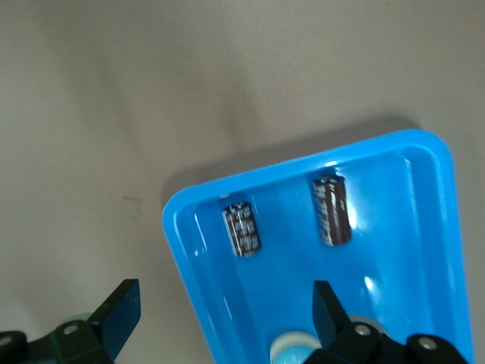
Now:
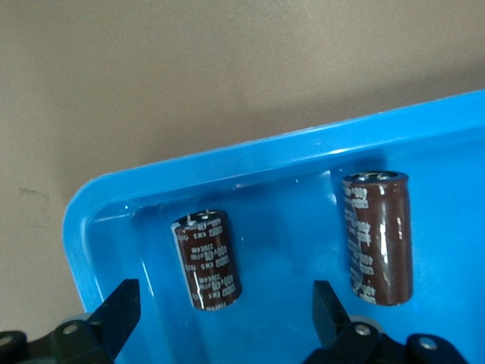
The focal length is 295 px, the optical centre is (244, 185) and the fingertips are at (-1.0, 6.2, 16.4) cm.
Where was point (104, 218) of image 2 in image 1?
[185, 211]
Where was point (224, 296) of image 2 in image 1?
[253, 248]
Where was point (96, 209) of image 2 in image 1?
[181, 207]
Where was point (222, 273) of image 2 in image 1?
[251, 236]
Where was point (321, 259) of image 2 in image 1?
[304, 225]
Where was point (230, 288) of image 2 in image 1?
[256, 243]
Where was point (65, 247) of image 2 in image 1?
[164, 228]
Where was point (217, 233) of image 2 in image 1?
[247, 214]
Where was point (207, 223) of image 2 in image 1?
[242, 210]
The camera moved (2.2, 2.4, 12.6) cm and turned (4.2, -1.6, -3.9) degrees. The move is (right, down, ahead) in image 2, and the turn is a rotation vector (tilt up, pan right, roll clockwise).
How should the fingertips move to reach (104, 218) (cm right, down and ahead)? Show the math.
Match in image 1: (185, 211)
Lens distortion: small
With the camera's turn undone = (185, 211) rotated by (-4.2, 1.6, 3.9) degrees = (191, 229)
Parallax in x = 191 - 104 = 87 px
Pixels from centre = 191 - 244 = -53 px
Depth = (focal length * move right - pixels from centre * move ahead) / parallax = (295 * 2.2 - (-53) * 12.6) / 87 = (649 - (-667.8)) / 87 = 1316.8 / 87 = 15.1 cm
Right of the camera = (x - centre x) * depth / focal length = (104 - 244) * 15.1 / 295 = -7.2 cm
Down from the camera = (y - centre y) * depth / focal length = (218 - 185) * 15.1 / 295 = 1.7 cm
From the fingertips = (right, down, depth) - fingertips = (-7.2, 1.7, 15.1) - (-1.0, 6.2, 16.4) = (-6.2, -4.5, -1.3) cm
Between the fingers? no
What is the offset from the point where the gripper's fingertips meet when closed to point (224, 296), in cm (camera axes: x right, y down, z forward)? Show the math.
Match in image 1: (253, 248)
Lens distortion: small
With the camera's turn undone = (253, 248) rotated by (-4.2, 1.6, 3.9) degrees = (256, 272)
Parallax in x = 256 - 224 = 32 px
Pixels from centre = 256 - 244 = 12 px
Depth = (focal length * move right - pixels from centre * move ahead) / parallax = (295 * 2.2 - 12 * 12.6) / 32 = (649 - 151.2) / 32 = 497.8 / 32 = 15.6 cm
Right of the camera = (x - centre x) * depth / focal length = (224 - 244) * 15.6 / 295 = -1.1 cm
Down from the camera = (y - centre y) * depth / focal length = (296 - 185) * 15.6 / 295 = 5.9 cm
From the fingertips = (right, down, depth) - fingertips = (-1.1, 5.9, 15.6) - (-1.0, 6.2, 16.4) = (-0.1, -0.3, -0.8) cm
Between the fingers? yes
